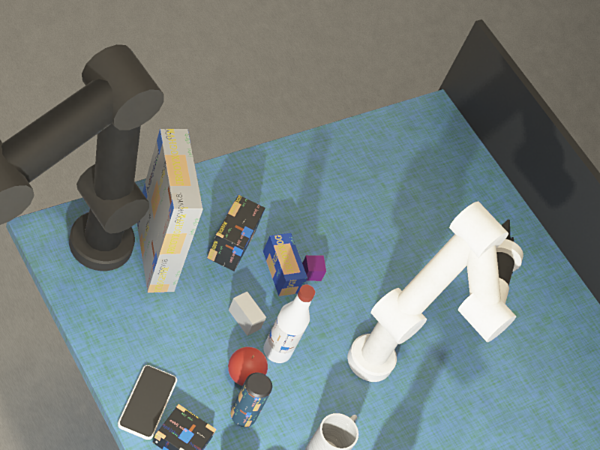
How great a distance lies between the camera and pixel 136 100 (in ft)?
6.912

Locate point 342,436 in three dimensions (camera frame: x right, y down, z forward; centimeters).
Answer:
(8.2, 40.9, 242.3)

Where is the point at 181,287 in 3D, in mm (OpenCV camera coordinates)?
(-245, 129, 2578)

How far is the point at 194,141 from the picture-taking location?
11.858 ft

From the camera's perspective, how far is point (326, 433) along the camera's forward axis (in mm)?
2438

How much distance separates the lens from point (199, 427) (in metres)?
2.364

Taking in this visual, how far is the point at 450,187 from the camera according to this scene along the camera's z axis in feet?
9.610

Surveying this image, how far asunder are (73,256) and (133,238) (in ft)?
0.416

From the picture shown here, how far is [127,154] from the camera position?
7.446 ft

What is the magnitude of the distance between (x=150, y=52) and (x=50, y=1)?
341 mm

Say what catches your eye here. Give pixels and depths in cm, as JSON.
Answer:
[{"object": "box", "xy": [169, 210], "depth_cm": 235.1}, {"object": "block", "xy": [314, 267], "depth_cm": 264.7}]

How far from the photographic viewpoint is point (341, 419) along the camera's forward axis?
2387 millimetres

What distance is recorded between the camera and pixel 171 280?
8.298 ft

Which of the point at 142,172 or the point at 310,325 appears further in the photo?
the point at 142,172

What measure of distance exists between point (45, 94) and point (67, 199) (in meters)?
0.367

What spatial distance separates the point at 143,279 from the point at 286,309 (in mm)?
329

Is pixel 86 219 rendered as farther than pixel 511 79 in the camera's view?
No

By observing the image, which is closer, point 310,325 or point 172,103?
point 310,325
